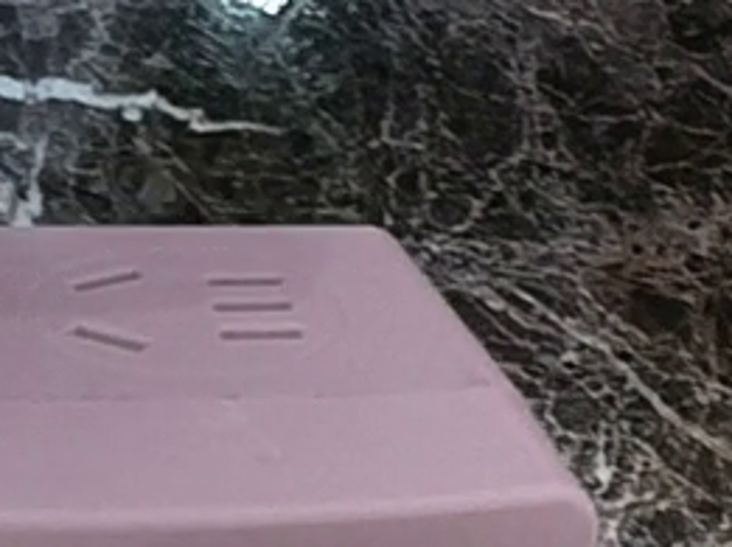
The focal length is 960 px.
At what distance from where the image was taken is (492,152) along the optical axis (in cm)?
19.7

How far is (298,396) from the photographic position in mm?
78

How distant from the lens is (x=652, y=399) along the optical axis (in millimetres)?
190

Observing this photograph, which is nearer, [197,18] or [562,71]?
[562,71]

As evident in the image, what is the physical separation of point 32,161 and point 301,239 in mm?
139

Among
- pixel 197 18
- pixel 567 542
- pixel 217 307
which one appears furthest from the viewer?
pixel 197 18

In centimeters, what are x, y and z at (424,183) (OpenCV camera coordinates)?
(1.2, -1.9, 20.1)

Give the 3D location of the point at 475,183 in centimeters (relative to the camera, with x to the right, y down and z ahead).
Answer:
(2.3, -1.8, 19.8)

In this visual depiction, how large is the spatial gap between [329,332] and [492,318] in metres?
0.112

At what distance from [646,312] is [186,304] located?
0.122 m

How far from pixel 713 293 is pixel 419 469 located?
0.133 m

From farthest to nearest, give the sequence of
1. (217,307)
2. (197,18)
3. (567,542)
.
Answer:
(197,18) > (217,307) > (567,542)

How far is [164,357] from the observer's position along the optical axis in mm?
82

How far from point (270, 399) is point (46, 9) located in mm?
179

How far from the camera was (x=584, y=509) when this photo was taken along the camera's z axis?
72mm

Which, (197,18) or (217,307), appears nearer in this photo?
(217,307)

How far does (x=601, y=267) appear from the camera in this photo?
19.2cm

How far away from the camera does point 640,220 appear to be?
0.189 metres

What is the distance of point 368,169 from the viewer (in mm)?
203

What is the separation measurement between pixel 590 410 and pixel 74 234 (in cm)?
12.2

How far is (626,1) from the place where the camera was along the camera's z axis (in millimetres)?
188

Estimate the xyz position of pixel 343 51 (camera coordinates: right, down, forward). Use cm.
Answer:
(-0.4, -4.8, 20.4)

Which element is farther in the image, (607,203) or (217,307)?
(607,203)
